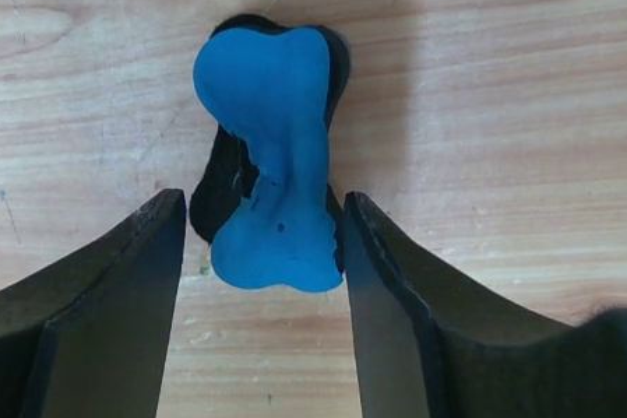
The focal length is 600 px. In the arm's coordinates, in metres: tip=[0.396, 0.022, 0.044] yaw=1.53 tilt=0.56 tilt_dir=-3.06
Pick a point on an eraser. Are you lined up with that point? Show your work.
Eraser: pixel (267, 116)
Going straight down, the gripper lands at: (265, 197)
Error right in the image: about 0.001 m
Error up in the image: about 0.022 m
Image right, in the arm's axes = (cos(yaw), sin(yaw)) = (cos(1.53), sin(1.53)) = (0.041, 0.999)
Image up, in the arm's axes = (-sin(yaw), cos(yaw)) = (-0.999, 0.041)
Move = error right * image right + error up * image up = 0.001 * (0.041, 0.999) + 0.022 * (-0.999, 0.041) = (-0.022, 0.002) m
Goal = tip + move = (0.396, 0.022) + (-0.022, 0.002) = (0.374, 0.024) m
Length of the move = sqrt((-0.022)^2 + 0.002^2) = 0.022 m
Lined up (within 0.02 m)? 0.022 >= 0.02, so no
